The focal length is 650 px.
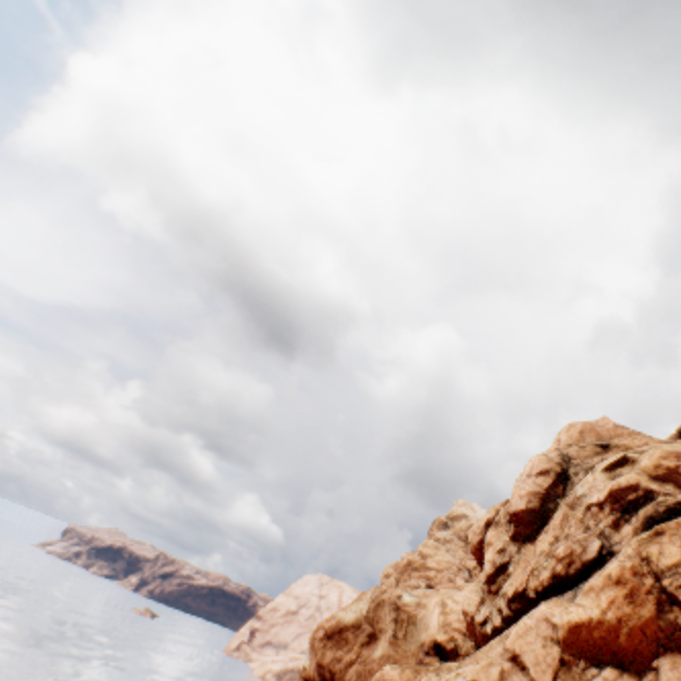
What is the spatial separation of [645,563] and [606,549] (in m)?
1.84

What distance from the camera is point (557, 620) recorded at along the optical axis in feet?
70.2

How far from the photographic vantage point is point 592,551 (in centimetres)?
2324

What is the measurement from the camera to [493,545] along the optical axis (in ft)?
88.9

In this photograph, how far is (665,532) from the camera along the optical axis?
22.3 meters

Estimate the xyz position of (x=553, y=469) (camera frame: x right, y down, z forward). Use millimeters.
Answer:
(9535, 5938, 27305)

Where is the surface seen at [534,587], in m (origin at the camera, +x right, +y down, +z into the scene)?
(7.74, 9.95, 24.00)

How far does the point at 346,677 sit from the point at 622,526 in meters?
21.2

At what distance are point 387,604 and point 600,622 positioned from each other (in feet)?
60.3

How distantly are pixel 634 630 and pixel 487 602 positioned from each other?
7316 millimetres

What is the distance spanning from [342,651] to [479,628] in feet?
48.9

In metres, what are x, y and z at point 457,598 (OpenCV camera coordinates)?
(6.53, 14.34, 33.86)

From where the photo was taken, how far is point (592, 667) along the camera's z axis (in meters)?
20.5

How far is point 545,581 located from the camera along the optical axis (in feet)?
77.8

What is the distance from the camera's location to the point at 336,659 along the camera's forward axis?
3818cm

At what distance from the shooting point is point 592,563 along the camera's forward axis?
23036 millimetres

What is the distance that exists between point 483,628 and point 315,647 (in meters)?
17.2

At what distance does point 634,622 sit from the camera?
20.5 m
